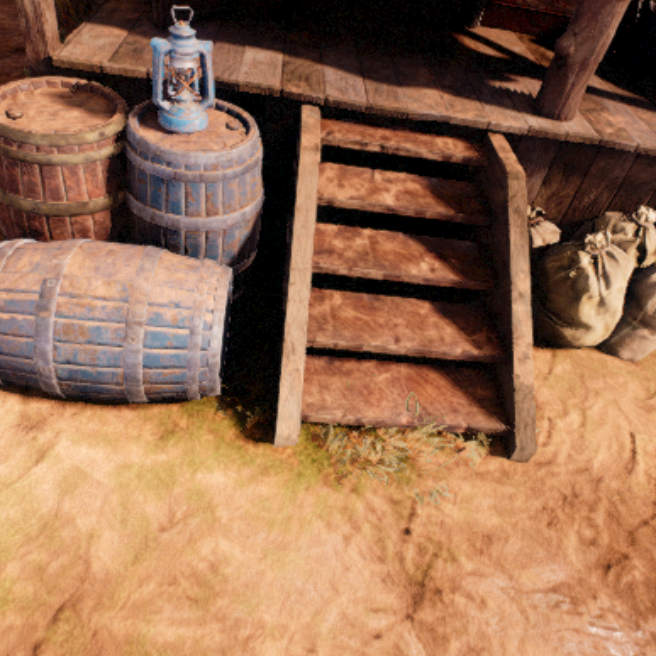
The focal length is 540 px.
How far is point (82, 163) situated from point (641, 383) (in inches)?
131

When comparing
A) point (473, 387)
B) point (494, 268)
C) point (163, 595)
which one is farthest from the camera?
point (494, 268)

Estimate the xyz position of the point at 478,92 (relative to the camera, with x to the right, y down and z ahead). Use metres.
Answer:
(1.00, -1.56, 3.48)

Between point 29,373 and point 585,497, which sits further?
point 585,497

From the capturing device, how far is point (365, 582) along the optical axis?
7.17 ft

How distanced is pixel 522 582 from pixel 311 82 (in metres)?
2.80

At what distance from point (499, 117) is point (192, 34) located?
1904 millimetres

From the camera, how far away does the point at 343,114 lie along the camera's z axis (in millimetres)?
3501

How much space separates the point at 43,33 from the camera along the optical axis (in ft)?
9.45

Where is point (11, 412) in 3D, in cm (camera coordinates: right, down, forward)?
(-134, 35, 233)

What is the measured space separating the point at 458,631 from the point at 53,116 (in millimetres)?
2767

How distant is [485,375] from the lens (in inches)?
114

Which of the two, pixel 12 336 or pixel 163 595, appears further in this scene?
pixel 12 336

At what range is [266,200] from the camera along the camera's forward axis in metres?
3.64

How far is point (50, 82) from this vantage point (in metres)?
2.61

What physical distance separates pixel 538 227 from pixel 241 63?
2.10m

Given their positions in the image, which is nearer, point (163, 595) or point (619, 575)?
point (163, 595)

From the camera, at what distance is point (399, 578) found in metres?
2.23

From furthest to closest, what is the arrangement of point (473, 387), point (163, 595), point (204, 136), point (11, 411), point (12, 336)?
point (473, 387) → point (204, 136) → point (11, 411) → point (12, 336) → point (163, 595)

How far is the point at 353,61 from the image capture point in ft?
11.6

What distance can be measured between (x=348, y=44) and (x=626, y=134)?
1961 mm

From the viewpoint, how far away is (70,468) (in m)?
2.25

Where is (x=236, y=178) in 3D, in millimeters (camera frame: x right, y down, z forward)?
(-430, -711, 2518)
